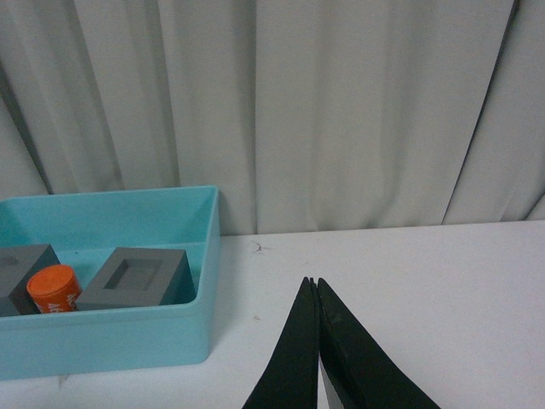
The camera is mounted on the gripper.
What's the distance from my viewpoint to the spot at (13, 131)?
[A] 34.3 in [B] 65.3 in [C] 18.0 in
[C]
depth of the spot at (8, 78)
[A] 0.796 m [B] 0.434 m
[B]
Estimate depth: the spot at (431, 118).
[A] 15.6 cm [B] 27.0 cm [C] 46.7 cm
[C]
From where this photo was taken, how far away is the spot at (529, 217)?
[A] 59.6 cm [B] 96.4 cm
[A]
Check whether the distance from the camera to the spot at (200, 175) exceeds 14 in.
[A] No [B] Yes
[B]
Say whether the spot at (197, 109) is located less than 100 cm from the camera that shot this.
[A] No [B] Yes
[B]
